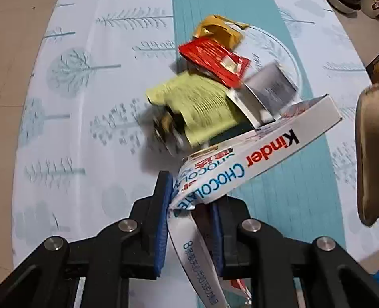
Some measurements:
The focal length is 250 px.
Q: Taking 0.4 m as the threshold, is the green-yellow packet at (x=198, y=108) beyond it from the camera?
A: no
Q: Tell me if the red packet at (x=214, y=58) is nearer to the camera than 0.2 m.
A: no
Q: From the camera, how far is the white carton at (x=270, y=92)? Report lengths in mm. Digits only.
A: 325
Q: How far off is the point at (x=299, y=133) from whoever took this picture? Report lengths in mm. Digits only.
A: 97
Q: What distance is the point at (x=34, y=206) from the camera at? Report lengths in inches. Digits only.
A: 11.3
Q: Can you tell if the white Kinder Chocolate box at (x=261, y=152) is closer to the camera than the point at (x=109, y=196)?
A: yes
